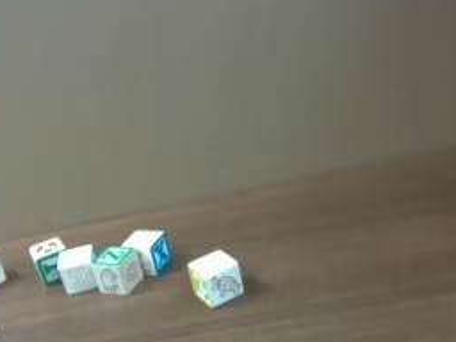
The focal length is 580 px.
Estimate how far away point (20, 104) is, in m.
0.585
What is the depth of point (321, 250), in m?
0.496
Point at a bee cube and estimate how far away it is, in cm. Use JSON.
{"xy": [214, 271], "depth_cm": 44.4}
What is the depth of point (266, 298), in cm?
44.7
